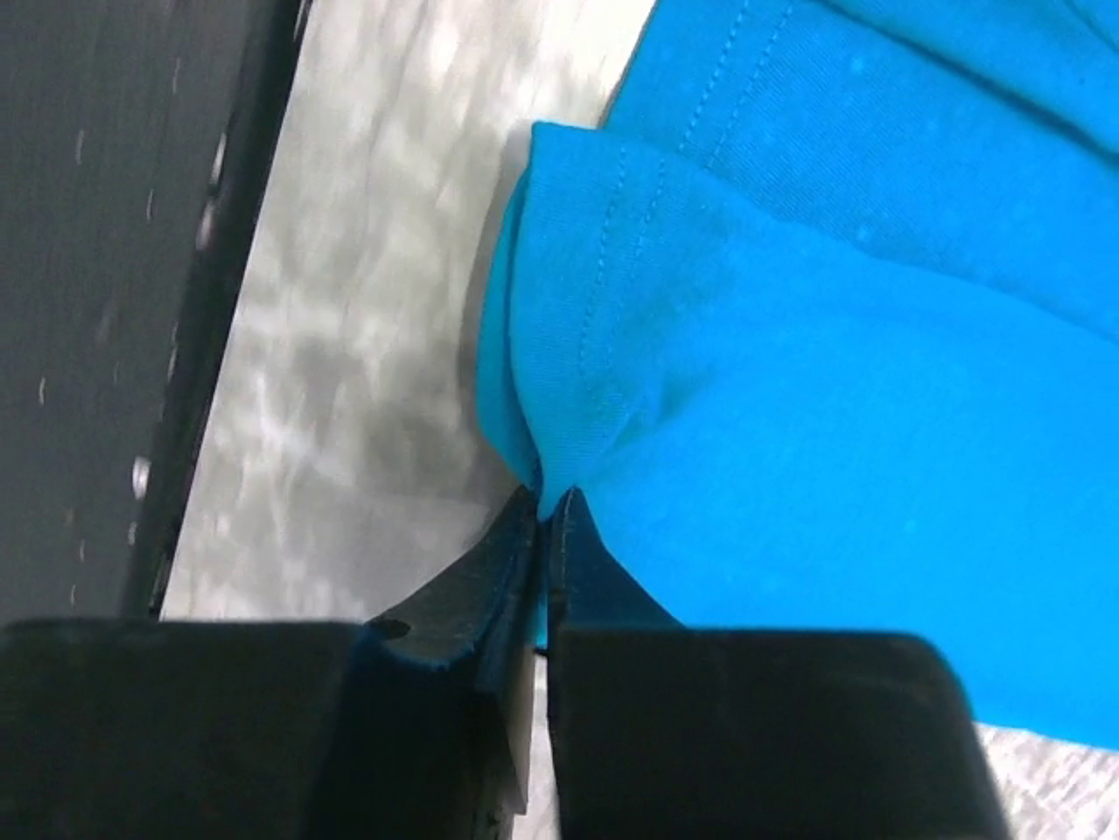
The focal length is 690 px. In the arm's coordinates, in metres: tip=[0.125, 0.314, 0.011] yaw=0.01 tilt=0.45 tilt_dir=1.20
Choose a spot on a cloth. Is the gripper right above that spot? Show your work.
Cloth: pixel (801, 314)
Spot straight below the gripper: (547, 497)
Offset right in the picture ≈ 0.052 m
Offset up in the picture ≈ 0.039 m
Picture right, in the arm's axes = (cos(yaw), sin(yaw)) = (cos(0.01), sin(0.01)) = (1.000, 0.010)
Picture up, in the arm's axes = (-sin(yaw), cos(yaw)) = (-0.010, 1.000)
Move = offset right × picture right + offset up × picture up = 0.052 × (1.000, 0.010) + 0.039 × (-0.010, 1.000) = (0.052, 0.040) m
Target = tip + move = (0.125, 0.314) + (0.052, 0.040) = (0.177, 0.354) m
Length of the move = √(0.052² + 0.040²) = 0.066 m
Lined up (within 0.02 m)? 0.066 ≥ 0.02, so no
